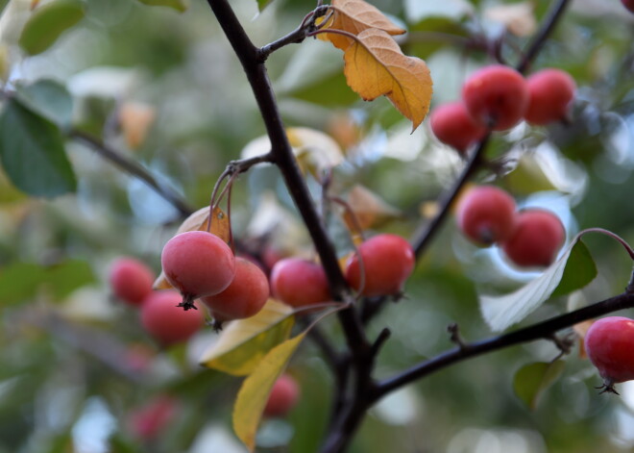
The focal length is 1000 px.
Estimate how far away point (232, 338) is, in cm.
33.0
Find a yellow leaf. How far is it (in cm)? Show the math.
Position in the image: (388, 74)
Edges: (353, 43), (428, 109)
Apparent span = sqrt((428 - 353)^2 + (109 - 43)^2) = 100 px
Actual span ≈ 2.9 cm
Depth = focal length * actual span / apparent span = 1000 * 2.9 / 100 = 29.0 cm
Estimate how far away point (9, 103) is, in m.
0.397
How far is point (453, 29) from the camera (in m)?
0.430
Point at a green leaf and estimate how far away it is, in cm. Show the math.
Position in the image: (541, 288)
Edges: (486, 321), (591, 257)
Apparent span = sqrt((591 - 486)^2 + (321 - 257)^2) = 123 px
Actual span ≈ 3.8 cm
Depth = focal length * actual span / apparent span = 1000 * 3.8 / 123 = 30.9 cm
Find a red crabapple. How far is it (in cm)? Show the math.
Position in the image: (198, 264)
Edges: (162, 251), (232, 278)
Apparent span = sqrt((232 - 162)^2 + (278 - 251)^2) = 75 px
Actual span ≈ 2.1 cm
Depth = focal length * actual span / apparent span = 1000 * 2.1 / 75 = 28.0 cm
